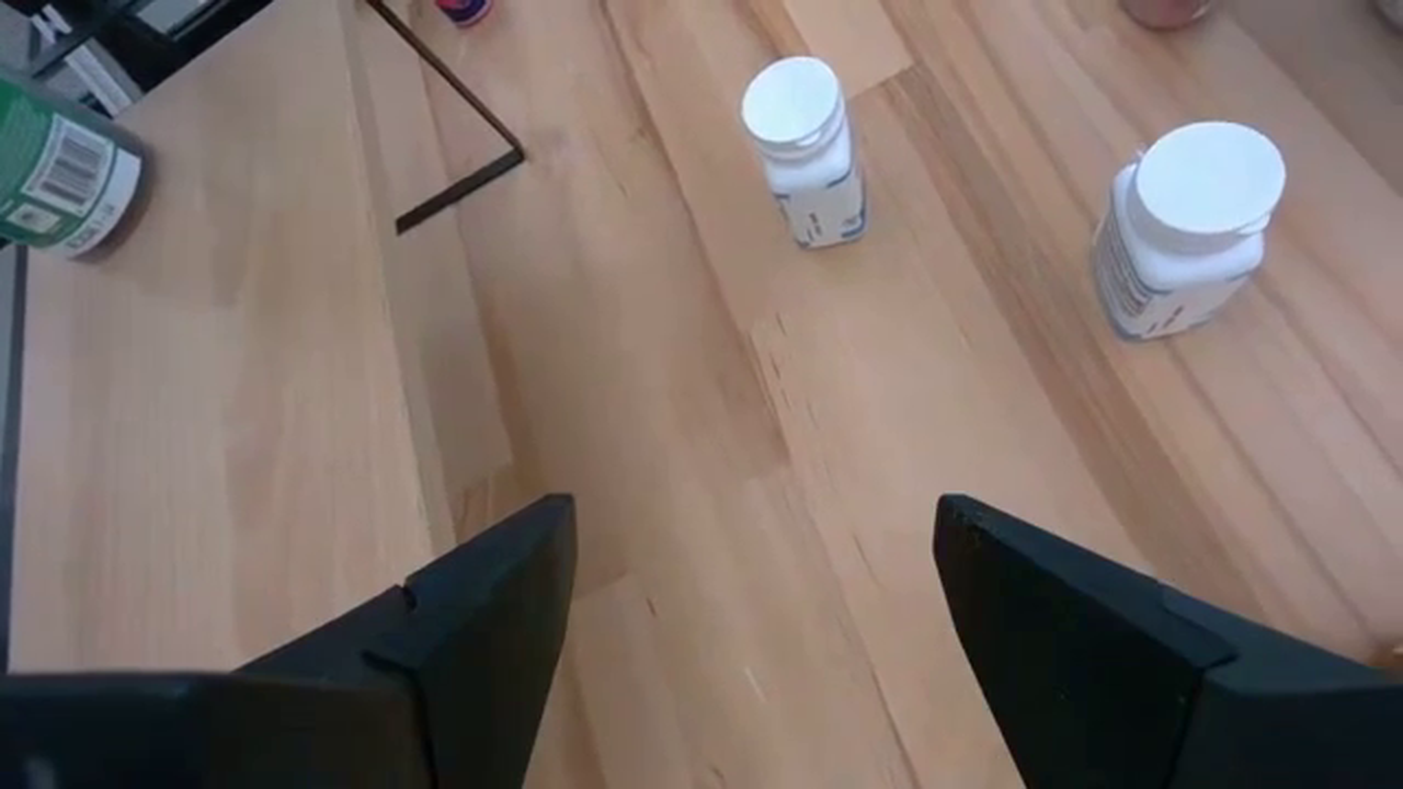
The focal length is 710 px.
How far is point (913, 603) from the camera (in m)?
0.29
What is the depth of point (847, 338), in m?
0.33
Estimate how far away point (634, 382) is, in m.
0.37
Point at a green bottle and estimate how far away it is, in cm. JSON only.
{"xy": [75, 167], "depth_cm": 29.1}
